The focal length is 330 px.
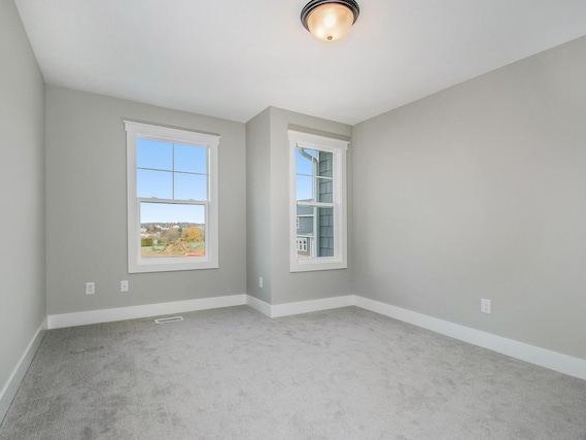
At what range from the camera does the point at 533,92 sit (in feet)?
8.78

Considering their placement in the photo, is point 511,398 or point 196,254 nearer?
point 511,398

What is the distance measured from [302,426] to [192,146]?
11.2ft

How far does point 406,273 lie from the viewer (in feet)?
12.3

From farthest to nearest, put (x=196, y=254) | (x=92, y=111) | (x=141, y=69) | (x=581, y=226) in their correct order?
1. (x=196, y=254)
2. (x=92, y=111)
3. (x=141, y=69)
4. (x=581, y=226)

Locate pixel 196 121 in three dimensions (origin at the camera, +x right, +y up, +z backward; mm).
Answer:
(-1216, 1238, -4115)

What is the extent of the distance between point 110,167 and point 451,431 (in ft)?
12.4

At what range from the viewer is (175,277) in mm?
3945

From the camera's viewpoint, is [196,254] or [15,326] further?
[196,254]

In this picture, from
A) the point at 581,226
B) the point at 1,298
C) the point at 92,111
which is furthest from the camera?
the point at 92,111

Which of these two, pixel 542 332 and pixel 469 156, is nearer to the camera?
pixel 542 332

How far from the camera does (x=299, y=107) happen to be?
394cm

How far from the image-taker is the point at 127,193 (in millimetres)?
3666

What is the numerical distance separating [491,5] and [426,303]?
264cm

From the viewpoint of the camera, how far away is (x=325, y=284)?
4.28m

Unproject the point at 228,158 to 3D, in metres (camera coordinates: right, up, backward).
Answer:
(-0.86, 0.82, -4.35)

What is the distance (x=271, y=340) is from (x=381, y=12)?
9.06 ft

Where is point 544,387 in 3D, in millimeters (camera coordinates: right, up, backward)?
(1672, -1118, -2215)

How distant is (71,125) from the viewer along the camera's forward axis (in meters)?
3.40

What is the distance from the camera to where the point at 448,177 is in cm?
333

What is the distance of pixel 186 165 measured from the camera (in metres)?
4.14

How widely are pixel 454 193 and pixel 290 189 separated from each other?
1796 millimetres

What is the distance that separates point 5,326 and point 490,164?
377cm
